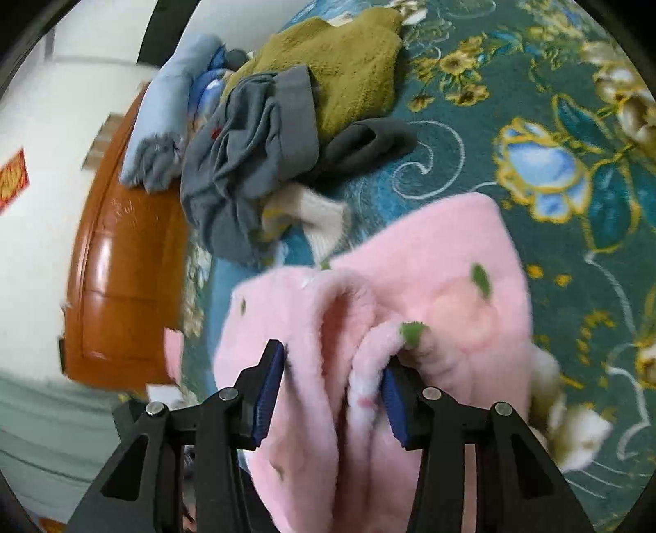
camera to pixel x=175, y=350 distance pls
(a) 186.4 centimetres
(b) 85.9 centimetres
(b)
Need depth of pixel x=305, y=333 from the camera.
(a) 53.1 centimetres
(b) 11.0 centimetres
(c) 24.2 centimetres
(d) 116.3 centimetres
(b)
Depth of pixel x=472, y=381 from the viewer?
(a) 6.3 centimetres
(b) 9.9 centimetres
(b)
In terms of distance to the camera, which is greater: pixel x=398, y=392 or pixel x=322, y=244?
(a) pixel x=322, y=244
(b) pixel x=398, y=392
(a)
